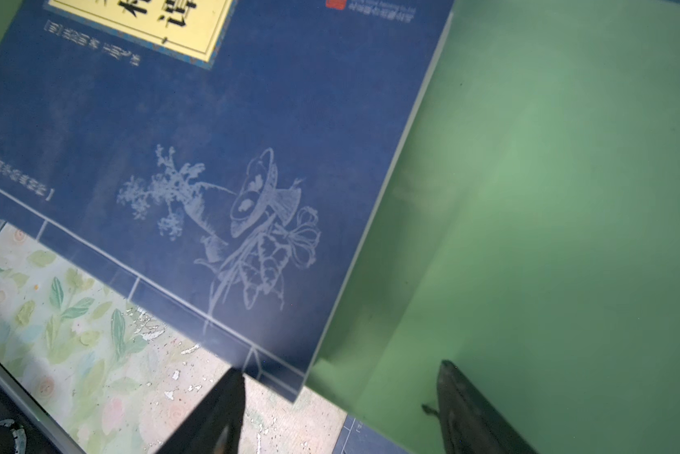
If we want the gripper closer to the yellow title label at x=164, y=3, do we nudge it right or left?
left
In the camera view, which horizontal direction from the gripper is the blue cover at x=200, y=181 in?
left
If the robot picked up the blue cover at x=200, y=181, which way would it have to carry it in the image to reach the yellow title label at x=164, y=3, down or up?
up
